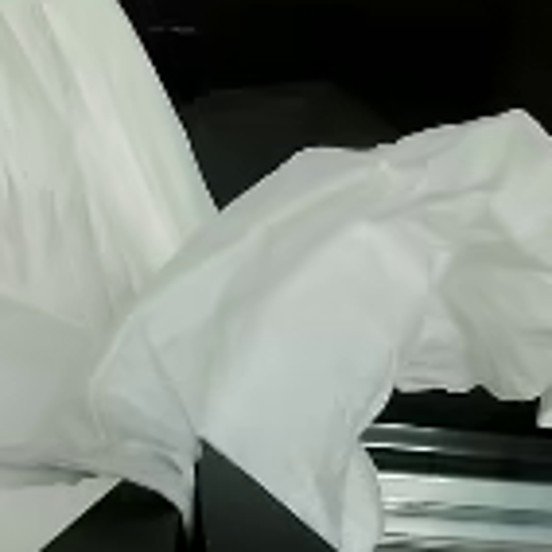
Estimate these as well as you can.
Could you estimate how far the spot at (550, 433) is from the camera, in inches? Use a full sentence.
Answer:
The z-distance from the camera to the spot at (550, 433) is 16.8 in.
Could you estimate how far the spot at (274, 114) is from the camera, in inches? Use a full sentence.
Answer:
The z-distance from the camera to the spot at (274, 114) is 15.2 in.
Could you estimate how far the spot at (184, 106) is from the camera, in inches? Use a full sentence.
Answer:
The z-distance from the camera to the spot at (184, 106) is 15.1 in.
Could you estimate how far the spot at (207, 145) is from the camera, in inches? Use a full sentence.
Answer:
The z-distance from the camera to the spot at (207, 145) is 15.2 in.
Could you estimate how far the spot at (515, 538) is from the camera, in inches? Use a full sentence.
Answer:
The z-distance from the camera to the spot at (515, 538) is 17.0 in.
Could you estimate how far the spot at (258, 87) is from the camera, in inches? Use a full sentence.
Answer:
The z-distance from the camera to the spot at (258, 87) is 15.1 in.
